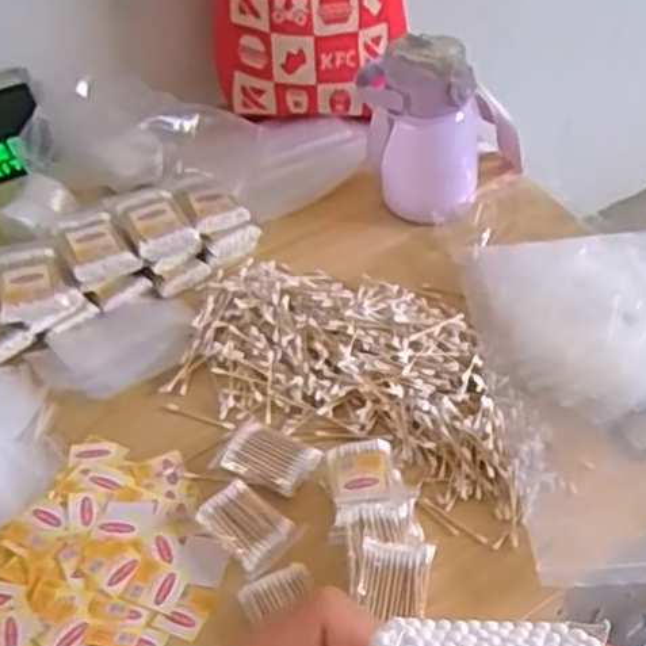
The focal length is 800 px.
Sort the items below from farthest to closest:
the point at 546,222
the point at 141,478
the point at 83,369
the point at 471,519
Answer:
the point at 546,222
the point at 83,369
the point at 141,478
the point at 471,519

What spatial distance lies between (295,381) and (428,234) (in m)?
0.243

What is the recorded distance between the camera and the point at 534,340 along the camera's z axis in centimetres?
72.5

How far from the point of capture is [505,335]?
74.3 centimetres

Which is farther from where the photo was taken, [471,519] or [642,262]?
[642,262]

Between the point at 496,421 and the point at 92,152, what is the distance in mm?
529

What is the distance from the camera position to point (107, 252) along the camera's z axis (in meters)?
0.829

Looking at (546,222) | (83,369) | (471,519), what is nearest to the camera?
(471,519)

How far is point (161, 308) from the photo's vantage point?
849mm

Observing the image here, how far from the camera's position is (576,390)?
0.682 metres

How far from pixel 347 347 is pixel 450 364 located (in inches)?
3.76

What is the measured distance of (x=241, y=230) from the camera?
87.8 cm

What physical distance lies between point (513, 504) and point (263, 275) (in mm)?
344

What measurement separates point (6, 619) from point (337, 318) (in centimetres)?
37.0

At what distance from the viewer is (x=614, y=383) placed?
0.676m

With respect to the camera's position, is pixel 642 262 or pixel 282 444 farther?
pixel 642 262

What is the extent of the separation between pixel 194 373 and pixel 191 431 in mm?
62

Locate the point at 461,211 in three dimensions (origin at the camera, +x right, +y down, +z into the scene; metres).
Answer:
(0.153, -0.115, 0.889)

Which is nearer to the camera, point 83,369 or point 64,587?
point 64,587

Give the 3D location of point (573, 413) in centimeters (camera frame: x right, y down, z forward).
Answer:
(22.2, 8.0, 68.0)

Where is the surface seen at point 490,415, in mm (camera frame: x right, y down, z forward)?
(145, 80, 672)

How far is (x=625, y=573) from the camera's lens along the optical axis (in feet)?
1.884

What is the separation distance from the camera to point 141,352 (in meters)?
0.801
